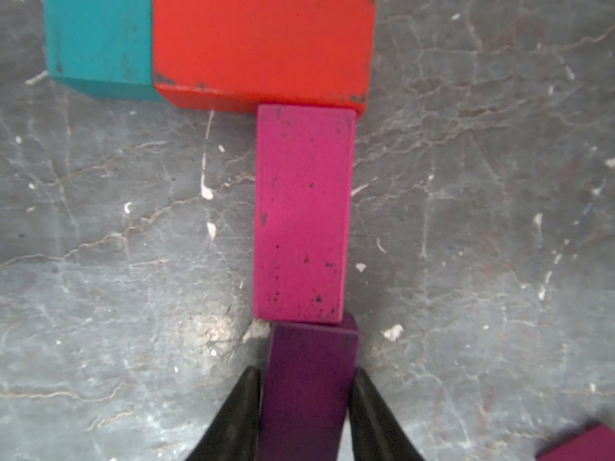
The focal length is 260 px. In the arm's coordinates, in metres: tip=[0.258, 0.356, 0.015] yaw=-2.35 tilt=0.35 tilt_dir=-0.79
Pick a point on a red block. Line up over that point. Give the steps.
Red block: pixel (264, 52)
Going straight down, the gripper lands at: (309, 378)
Gap right in the image ~ -0.013 m
Gap up in the image ~ 0.097 m
Image right, in the arm's axes = (cos(yaw), sin(yaw)) = (cos(-2.35), sin(-2.35)) = (-0.703, -0.711)
Image up, in the arm's axes = (-sin(yaw), cos(yaw)) = (0.711, -0.703)
Move = gap right * image right + gap up * image up = -0.013 * (-0.703, -0.711) + 0.097 * (0.711, -0.703) = (0.078, -0.059) m
Target = tip + move = (0.258, 0.356) + (0.078, -0.059) = (0.336, 0.297) m
Length of the move = sqrt(0.078**2 + (-0.059)**2) = 0.098 m
Lined up before moving (within 0.02 m)? 0.098 >= 0.02, so no
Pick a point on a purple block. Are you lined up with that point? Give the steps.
Purple block: pixel (308, 391)
Going straight down, the gripper lands at: (309, 378)
Gap right in the image ~ 0.000 m
Gap up in the image ~ 0.004 m
Image right, in the arm's axes = (cos(yaw), sin(yaw)) = (cos(-2.35), sin(-2.35)) = (-0.703, -0.711)
Image up, in the arm's axes = (-sin(yaw), cos(yaw)) = (0.711, -0.703)
Move = gap right * image right + gap up * image up = 0.000 * (-0.703, -0.711) + 0.004 * (0.711, -0.703) = (0.003, -0.003) m
Target = tip + move = (0.258, 0.356) + (0.003, -0.003) = (0.261, 0.353) m
Length of the move = sqrt(0.003**2 + (-0.003)**2) = 0.004 m
Lined up (within 0.02 m)? 0.004 < 0.02, so yes
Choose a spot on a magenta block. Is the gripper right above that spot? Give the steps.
Magenta block: pixel (303, 211)
Going straight down, the gripper lands at: (309, 378)
Gap right in the image ~ -0.002 m
Gap up in the image ~ 0.057 m
Image right, in the arm's axes = (cos(yaw), sin(yaw)) = (cos(-2.35), sin(-2.35)) = (-0.703, -0.711)
Image up, in the arm's axes = (-sin(yaw), cos(yaw)) = (0.711, -0.703)
Move = gap right * image right + gap up * image up = -0.002 * (-0.703, -0.711) + 0.057 * (0.711, -0.703) = (0.042, -0.039) m
Target = tip + move = (0.258, 0.356) + (0.042, -0.039) = (0.300, 0.317) m
Length of the move = sqrt(0.042**2 + (-0.039)**2) = 0.057 m
Lined up (within 0.02 m)? 0.057 >= 0.02, so no
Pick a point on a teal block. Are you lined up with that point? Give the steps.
Teal block: pixel (99, 43)
Going straight down, the gripper lands at: (309, 378)
Gap right in the image ~ -0.056 m
Gap up in the image ~ 0.099 m
Image right, in the arm's axes = (cos(yaw), sin(yaw)) = (cos(-2.35), sin(-2.35)) = (-0.703, -0.711)
Image up, in the arm's axes = (-sin(yaw), cos(yaw)) = (0.711, -0.703)
Move = gap right * image right + gap up * image up = -0.056 * (-0.703, -0.711) + 0.099 * (0.711, -0.703) = (0.110, -0.030) m
Target = tip + move = (0.258, 0.356) + (0.110, -0.030) = (0.368, 0.326) m
Length of the move = sqrt(0.110**2 + (-0.030)**2) = 0.114 m
Lined up (within 0.02 m)? 0.114 >= 0.02, so no
